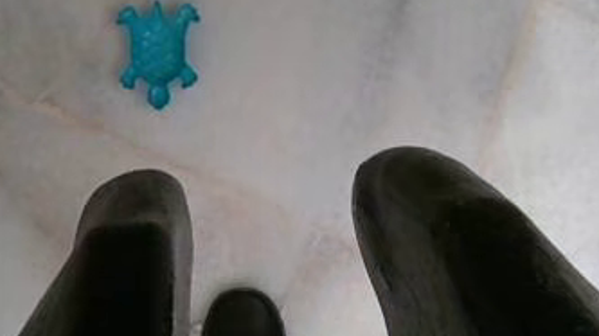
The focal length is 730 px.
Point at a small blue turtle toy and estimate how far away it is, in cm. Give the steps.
Position in the image: (155, 53)
Opposite edges: (158, 2), (158, 108)
Size in pixels = 108 - 2 = 106 px
True size ~ 9.1 cm
Depth = focal length * true size / size in pixels = 730 * 9.1 / 106 = 62.7 cm
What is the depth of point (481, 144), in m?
0.613
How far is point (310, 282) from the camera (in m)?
0.616
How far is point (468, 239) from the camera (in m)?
0.071
